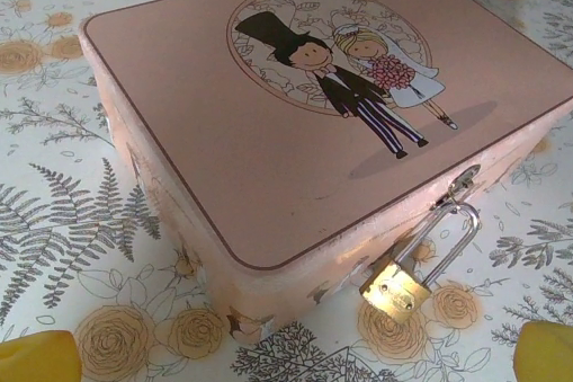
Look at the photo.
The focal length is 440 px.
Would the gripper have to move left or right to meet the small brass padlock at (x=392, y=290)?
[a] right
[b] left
[a] right
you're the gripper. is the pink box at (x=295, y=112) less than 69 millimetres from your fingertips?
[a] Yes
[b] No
[b] No
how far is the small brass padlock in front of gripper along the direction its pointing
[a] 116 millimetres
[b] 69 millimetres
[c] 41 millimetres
[a] 116 millimetres
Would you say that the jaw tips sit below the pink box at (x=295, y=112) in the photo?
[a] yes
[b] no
[a] yes
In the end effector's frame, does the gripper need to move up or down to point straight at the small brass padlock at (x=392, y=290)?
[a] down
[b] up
[a] down
